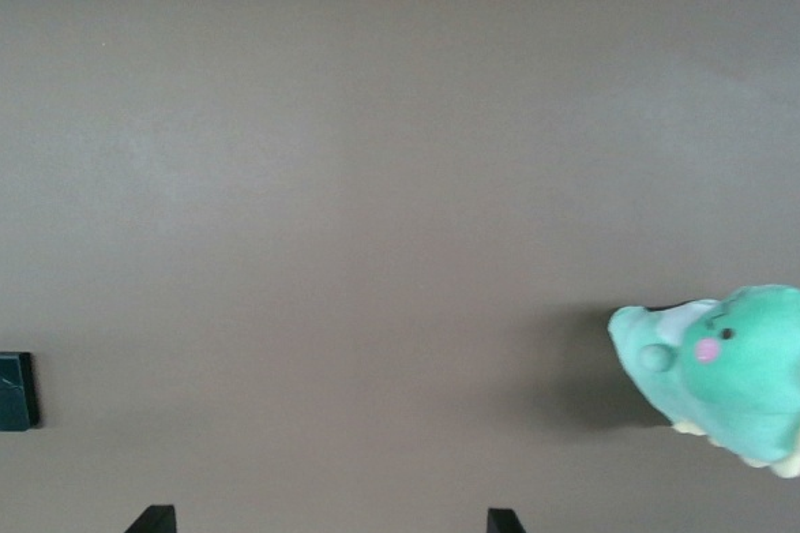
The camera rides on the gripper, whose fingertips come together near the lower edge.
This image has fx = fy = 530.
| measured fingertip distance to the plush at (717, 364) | 318 mm |
